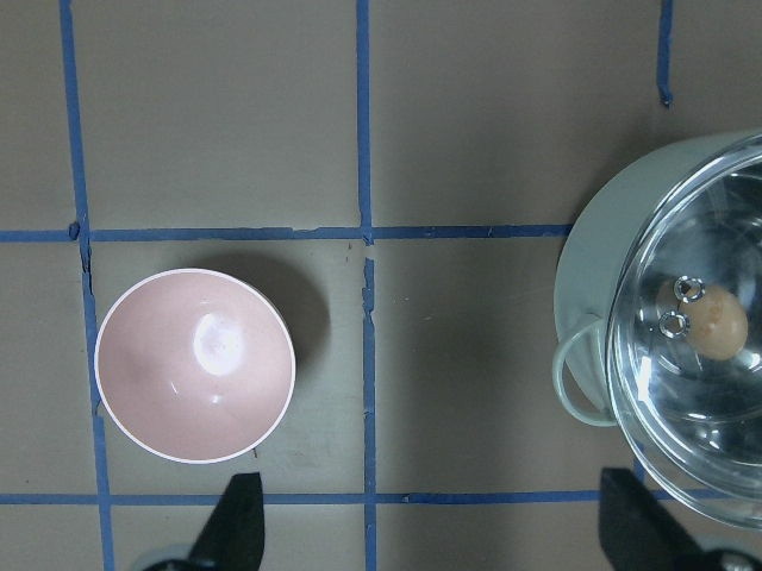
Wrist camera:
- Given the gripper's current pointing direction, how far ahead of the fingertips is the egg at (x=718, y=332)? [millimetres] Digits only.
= 246
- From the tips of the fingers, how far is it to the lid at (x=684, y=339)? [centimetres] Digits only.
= 35.3
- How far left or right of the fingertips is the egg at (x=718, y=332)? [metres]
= right 0.230
